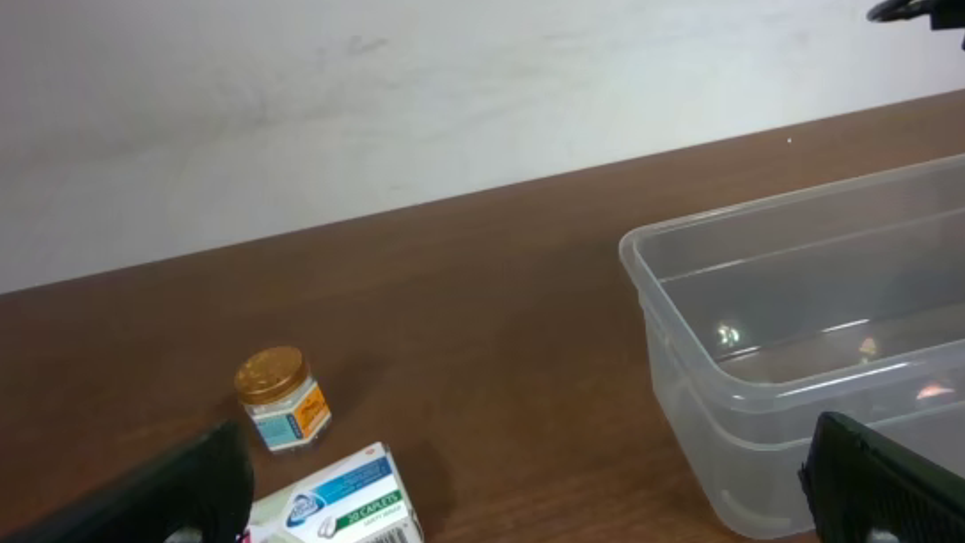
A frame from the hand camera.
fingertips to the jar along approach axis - 178 mm
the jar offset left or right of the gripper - 143 mm left
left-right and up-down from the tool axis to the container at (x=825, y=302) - 174 mm right, 111 mm down
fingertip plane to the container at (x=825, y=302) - 222 mm
